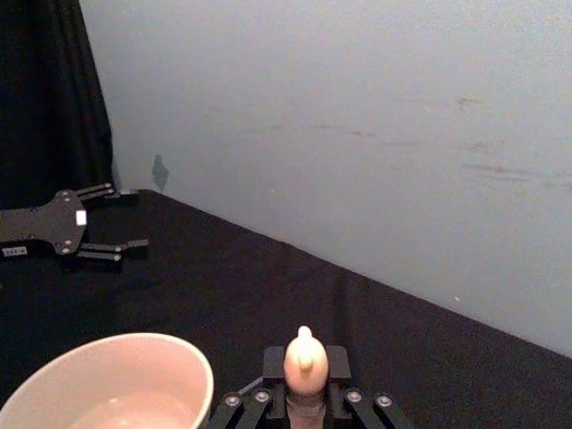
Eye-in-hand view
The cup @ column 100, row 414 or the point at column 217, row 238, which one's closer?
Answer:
the cup @ column 100, row 414
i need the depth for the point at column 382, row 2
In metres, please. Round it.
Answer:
approx. 0.42 m
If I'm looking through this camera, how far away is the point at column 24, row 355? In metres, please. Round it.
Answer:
approx. 0.42 m
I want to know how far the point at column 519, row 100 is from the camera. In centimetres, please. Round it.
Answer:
approx. 36 cm
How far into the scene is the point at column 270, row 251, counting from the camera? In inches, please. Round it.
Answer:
approx. 24 in
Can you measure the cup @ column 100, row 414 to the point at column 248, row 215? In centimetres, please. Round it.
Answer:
approx. 41 cm
